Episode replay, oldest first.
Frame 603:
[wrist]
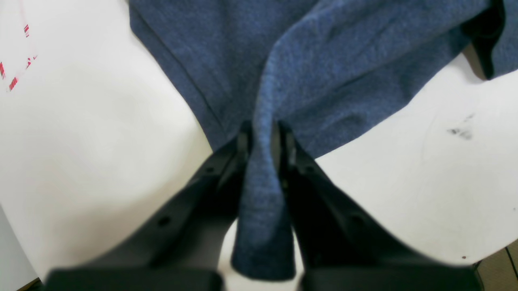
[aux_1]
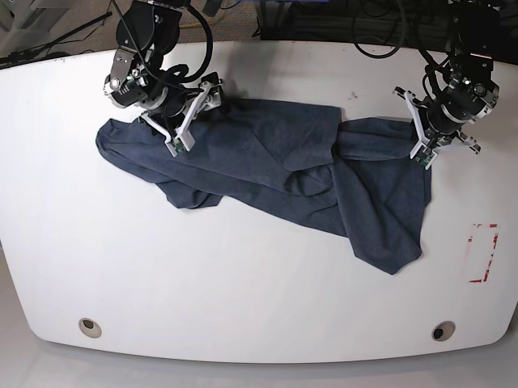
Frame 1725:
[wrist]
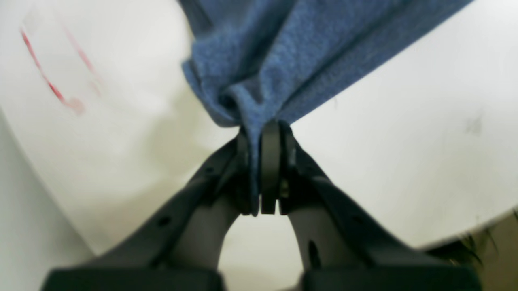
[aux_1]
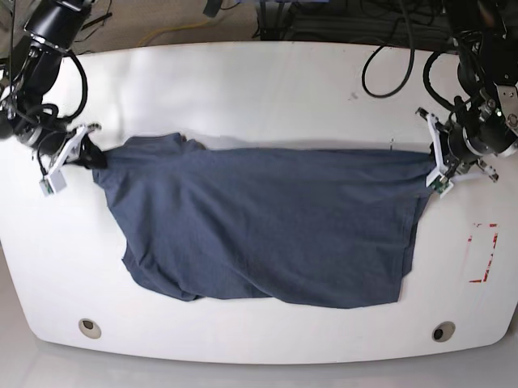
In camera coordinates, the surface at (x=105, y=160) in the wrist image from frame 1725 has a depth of three hundred seventeen millimetres.
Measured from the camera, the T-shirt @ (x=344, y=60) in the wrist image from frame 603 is one hundred forty millimetres away.
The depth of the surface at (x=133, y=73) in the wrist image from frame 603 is two hundred nine millimetres.
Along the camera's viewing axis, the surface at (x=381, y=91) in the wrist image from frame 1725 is one hundred ninety-one millimetres out.
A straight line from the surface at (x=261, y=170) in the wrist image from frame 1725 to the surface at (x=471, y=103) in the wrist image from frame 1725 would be one hundred ninety millimetres long.
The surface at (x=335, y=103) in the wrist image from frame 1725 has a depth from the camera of two hundred three millimetres.
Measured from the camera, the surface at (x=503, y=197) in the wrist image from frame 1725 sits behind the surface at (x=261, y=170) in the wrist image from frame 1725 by ninety millimetres.
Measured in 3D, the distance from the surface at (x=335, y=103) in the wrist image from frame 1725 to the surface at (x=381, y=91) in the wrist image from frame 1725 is thirty-nine millimetres.
